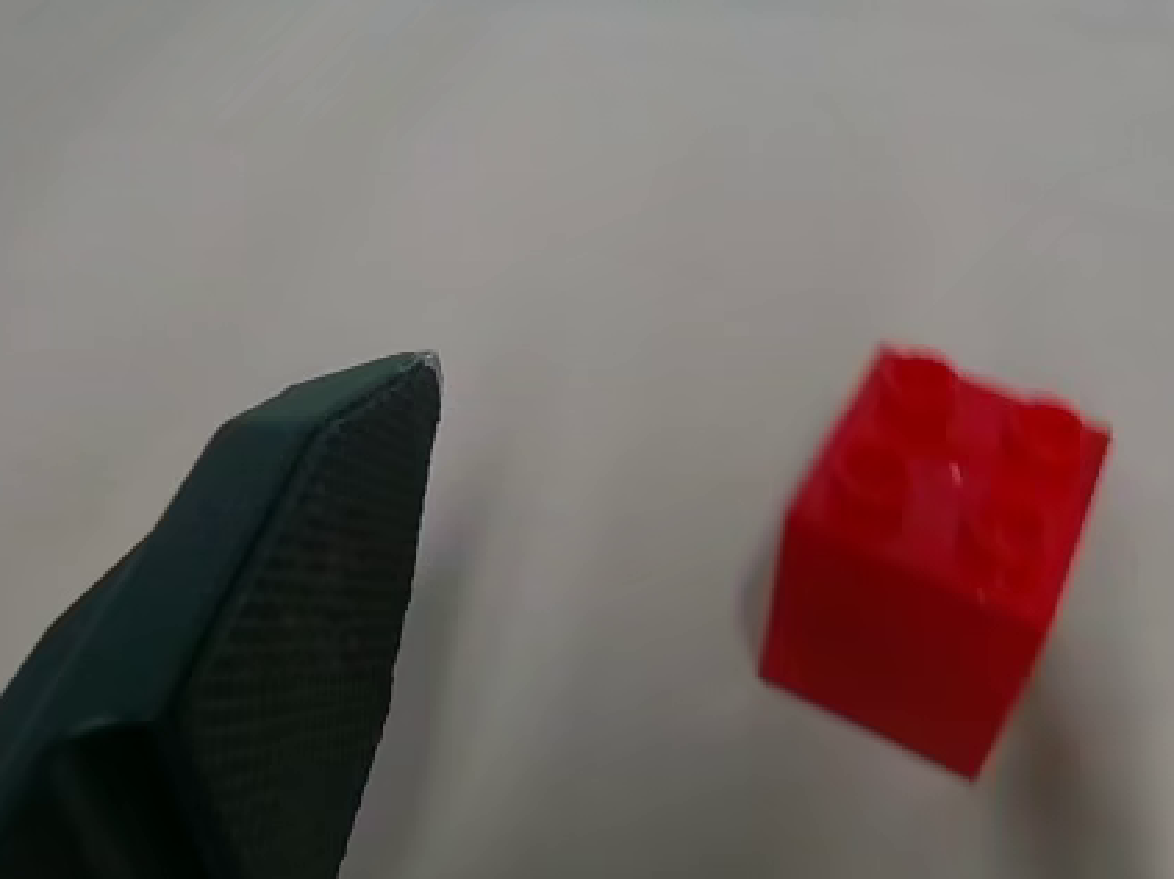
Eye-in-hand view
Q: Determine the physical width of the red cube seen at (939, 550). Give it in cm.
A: 3.0 centimeters wide.
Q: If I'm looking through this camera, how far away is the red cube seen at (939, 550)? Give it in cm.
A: Depth: 11.9 centimeters.
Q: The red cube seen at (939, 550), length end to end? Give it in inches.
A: It's 1.8 inches long.
